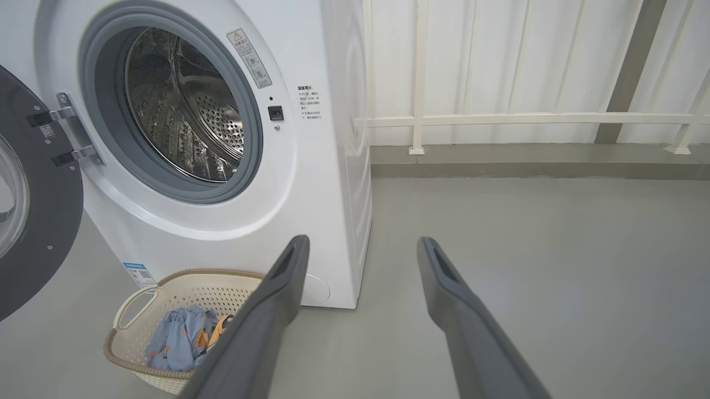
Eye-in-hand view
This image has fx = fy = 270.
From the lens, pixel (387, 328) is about 58.8 centimeters away.
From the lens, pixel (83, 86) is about 43.7 centimeters away.
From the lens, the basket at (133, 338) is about 50.3 centimeters away.
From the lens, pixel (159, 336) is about 53.6 centimeters away.
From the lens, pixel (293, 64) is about 36.6 centimeters away.
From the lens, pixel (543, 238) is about 80.9 centimeters away.
